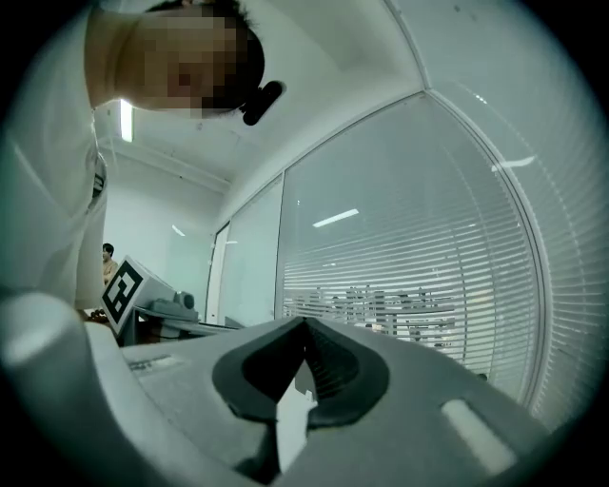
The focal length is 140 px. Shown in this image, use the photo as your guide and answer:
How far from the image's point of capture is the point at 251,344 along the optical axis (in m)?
0.06

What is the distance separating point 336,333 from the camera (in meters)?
0.08

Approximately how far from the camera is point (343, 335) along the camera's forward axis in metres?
0.07

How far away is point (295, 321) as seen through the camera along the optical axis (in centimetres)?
9.7

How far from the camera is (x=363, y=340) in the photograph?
67 mm

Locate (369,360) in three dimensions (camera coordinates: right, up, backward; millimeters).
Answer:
(29, -53, -51)

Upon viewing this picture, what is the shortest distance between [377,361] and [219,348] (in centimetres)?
7.2

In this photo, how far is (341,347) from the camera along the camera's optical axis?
6.6cm

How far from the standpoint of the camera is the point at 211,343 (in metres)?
0.05

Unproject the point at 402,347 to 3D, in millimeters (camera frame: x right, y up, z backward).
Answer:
(47, -51, -53)

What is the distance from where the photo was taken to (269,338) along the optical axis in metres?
0.07

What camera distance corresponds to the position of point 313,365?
0.09 meters

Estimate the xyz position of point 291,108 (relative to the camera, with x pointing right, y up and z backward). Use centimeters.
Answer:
(-17.7, 168.8, -142.1)
